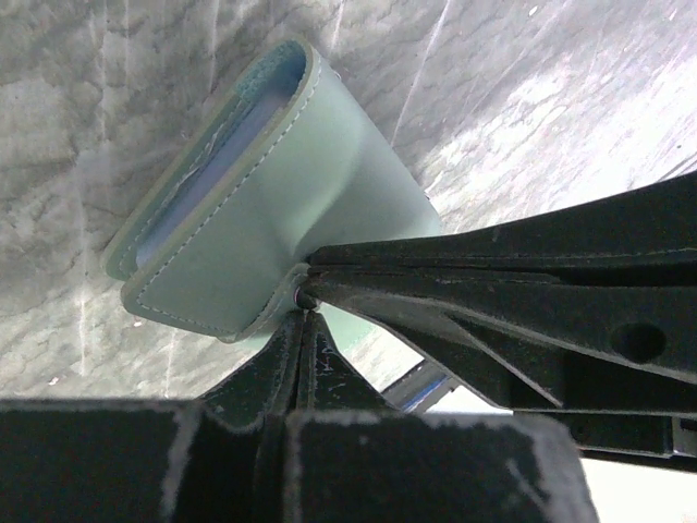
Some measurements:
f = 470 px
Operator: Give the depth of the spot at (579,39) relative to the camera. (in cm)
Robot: It's roughly 20.7 centimetres from the lens.
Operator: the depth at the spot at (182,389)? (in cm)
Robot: Around 18.2 centimetres.
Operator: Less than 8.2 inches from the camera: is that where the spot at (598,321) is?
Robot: Yes
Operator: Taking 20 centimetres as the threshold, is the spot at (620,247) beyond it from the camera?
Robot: No
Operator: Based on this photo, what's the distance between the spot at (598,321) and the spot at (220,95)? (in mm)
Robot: Approximately 100 millimetres.
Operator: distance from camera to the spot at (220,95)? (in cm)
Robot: I'd estimate 11.3 centimetres.
